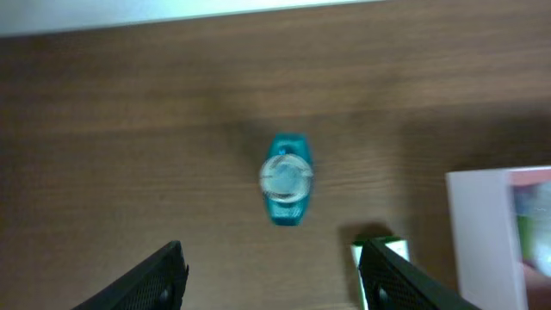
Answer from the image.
[INFO] grip width for the blue mouthwash bottle at x=286, y=171 (mm): 34
[INFO] the blue mouthwash bottle at x=286, y=171 len (mm): 73
[INFO] the blue mouthwash bottle at x=286, y=171 depth (mm): 178
